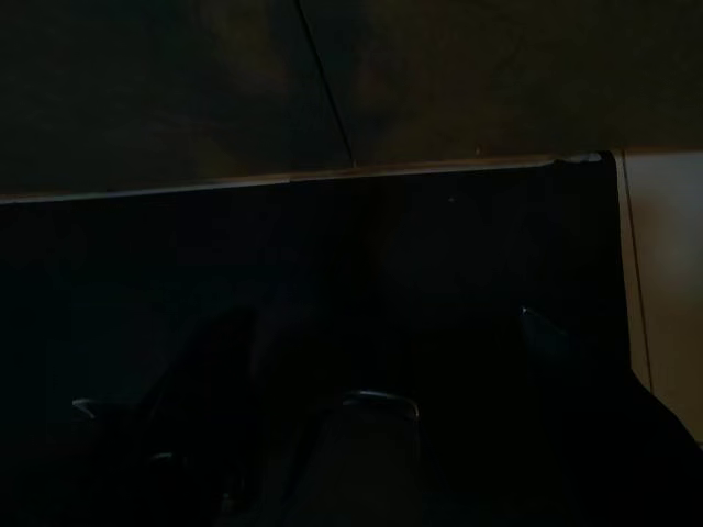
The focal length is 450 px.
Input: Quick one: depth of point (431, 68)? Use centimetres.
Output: approximately 37.3 cm
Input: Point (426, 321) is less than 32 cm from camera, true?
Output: no
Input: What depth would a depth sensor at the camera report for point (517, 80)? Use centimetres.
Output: approximately 39.2 cm
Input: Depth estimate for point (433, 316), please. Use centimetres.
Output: approximately 60.8 cm
